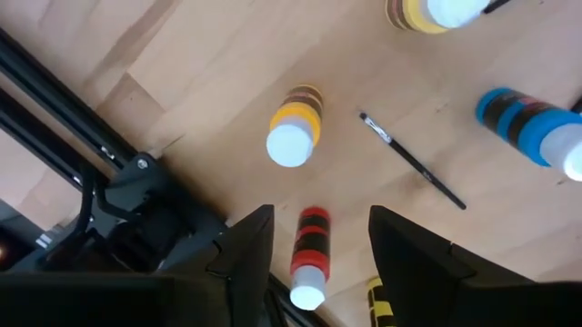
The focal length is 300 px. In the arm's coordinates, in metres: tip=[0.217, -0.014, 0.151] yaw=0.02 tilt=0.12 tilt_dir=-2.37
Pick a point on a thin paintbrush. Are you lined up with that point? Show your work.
Thin paintbrush: pixel (414, 163)
Where the gripper would land: (322, 138)
Offset right in the picture ≈ 0.085 m
Offset up in the picture ≈ -0.047 m
Picture right, in the arm's axes = (cos(yaw), sin(yaw)) = (cos(0.02), sin(0.02)) = (1.000, 0.020)
Picture up, in the arm's axes = (-sin(yaw), cos(yaw)) = (-0.020, 1.000)
Move = offset right * picture right + offset up * picture up = 0.085 * (1.000, 0.020) + (-0.047) * (-0.020, 1.000) = (0.086, -0.045) m
Goal = tip + move = (0.217, -0.014) + (0.086, -0.045) = (0.303, -0.059) m
Distance to move = sqrt(0.086^2 + (-0.045)^2) = 0.097 m
Lined up (within 0.02 m)? 0.097 >= 0.02, so no
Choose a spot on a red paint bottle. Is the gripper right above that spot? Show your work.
Red paint bottle: pixel (310, 245)
Where the gripper would land: (322, 138)
Offset right in the picture ≈ -0.006 m
Offset up in the picture ≈ -0.106 m
Picture right, in the arm's axes = (cos(yaw), sin(yaw)) = (cos(0.02), sin(0.02)) = (1.000, 0.020)
Picture up, in the arm's axes = (-sin(yaw), cos(yaw)) = (-0.020, 1.000)
Move = offset right * picture right + offset up * picture up = -0.006 * (1.000, 0.020) + (-0.106) * (-0.020, 1.000) = (-0.004, -0.106) m
Goal = tip + move = (0.217, -0.014) + (-0.004, -0.106) = (0.213, -0.120) m
Distance to move = sqrt((-0.004)^2 + (-0.106)^2) = 0.106 m
Lined up (within 0.02 m)? 0.106 >= 0.02, so no
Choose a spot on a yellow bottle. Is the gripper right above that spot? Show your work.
Yellow bottle: pixel (293, 135)
Where the gripper would land: (322, 138)
Offset right in the picture ≈ -0.016 m
Offset up in the picture ≈ 0.008 m
Picture right, in the arm's axes = (cos(yaw), sin(yaw)) = (cos(0.02), sin(0.02)) = (1.000, 0.020)
Picture up, in the arm's axes = (-sin(yaw), cos(yaw)) = (-0.020, 1.000)
Move = offset right * picture right + offset up * picture up = -0.016 * (1.000, 0.020) + 0.008 * (-0.020, 1.000) = (-0.016, 0.008) m
Goal = tip + move = (0.217, -0.014) + (-0.016, 0.008) = (0.201, -0.006) m
Distance to move = sqrt((-0.016)^2 + 0.008^2) = 0.018 m
Lined up (within 0.02 m)? 0.018 < 0.02, so yes
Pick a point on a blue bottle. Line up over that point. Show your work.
Blue bottle: pixel (537, 126)
Where the gripper would land: (322, 138)
Offset right in the picture ≈ 0.129 m
Offset up in the picture ≈ 0.010 m
Picture right, in the arm's axes = (cos(yaw), sin(yaw)) = (cos(0.02), sin(0.02)) = (1.000, 0.020)
Picture up, in the arm's axes = (-sin(yaw), cos(yaw)) = (-0.020, 1.000)
Move = offset right * picture right + offset up * picture up = 0.129 * (1.000, 0.020) + 0.010 * (-0.020, 1.000) = (0.129, 0.013) m
Goal = tip + move = (0.217, -0.014) + (0.129, 0.013) = (0.346, -0.001) m
Distance to move = sqrt(0.129^2 + 0.013^2) = 0.130 m
Already lined up (within 0.02 m)? 0.130 >= 0.02, so no
